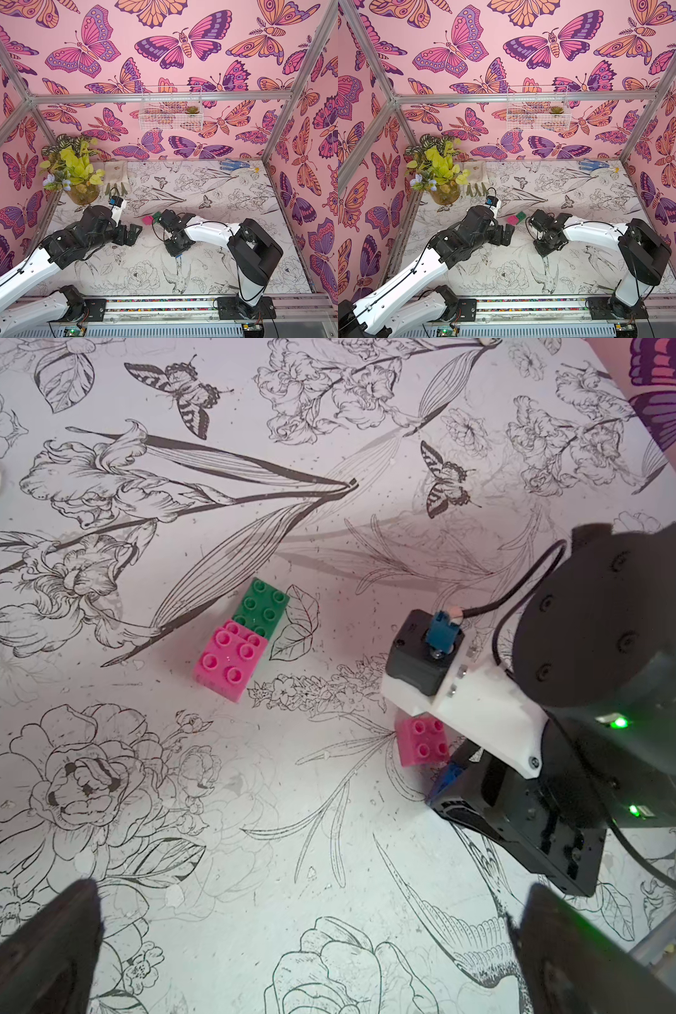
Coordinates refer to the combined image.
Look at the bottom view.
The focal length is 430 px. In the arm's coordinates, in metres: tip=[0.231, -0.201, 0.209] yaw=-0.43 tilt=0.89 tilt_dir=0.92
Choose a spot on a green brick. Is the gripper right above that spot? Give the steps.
Green brick: at (264, 606)
Spot straight below the gripper: (231, 872)
Offset right in the picture ≈ 0.010 m
Offset up in the picture ≈ 0.170 m
Picture right, in the arm's axes = (cos(yaw), sin(yaw)) = (cos(-0.43), sin(-0.43)) = (0.909, -0.417)
Picture up, in the arm's axes = (-sin(yaw), cos(yaw)) = (0.417, 0.909)
Move = offset right × picture right + offset up × picture up = 0.010 × (0.909, -0.417) + 0.170 × (0.417, 0.909) = (0.080, 0.150) m
Target = tip + move = (0.231, -0.201) + (0.080, 0.150) = (0.311, -0.051) m
Distance to move = √(0.080² + 0.150²) = 0.170 m
Lined up (within 0.02 m)? 0.170 ≥ 0.02, so no
